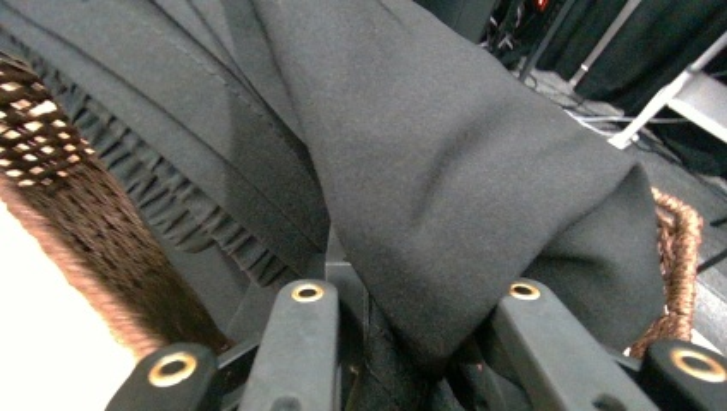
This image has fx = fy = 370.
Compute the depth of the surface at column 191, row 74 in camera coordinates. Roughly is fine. 5 inches.
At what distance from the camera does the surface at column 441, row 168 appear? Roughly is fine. 3 inches.
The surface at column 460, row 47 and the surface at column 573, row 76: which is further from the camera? The surface at column 573, row 76.
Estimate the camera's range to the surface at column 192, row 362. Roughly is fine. 2 inches.
